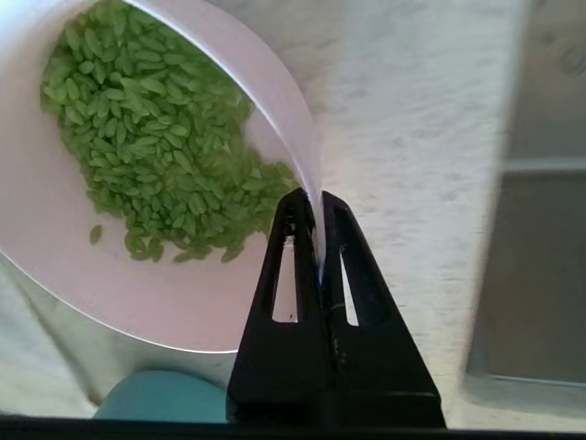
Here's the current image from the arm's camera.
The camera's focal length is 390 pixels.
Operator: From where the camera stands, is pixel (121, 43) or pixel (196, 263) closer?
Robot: Pixel (121, 43).
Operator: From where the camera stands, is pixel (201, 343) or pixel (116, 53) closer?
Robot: Pixel (116, 53).
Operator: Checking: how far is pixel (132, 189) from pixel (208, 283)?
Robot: 2.2 inches.
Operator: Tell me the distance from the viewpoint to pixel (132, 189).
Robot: 7.0 inches.
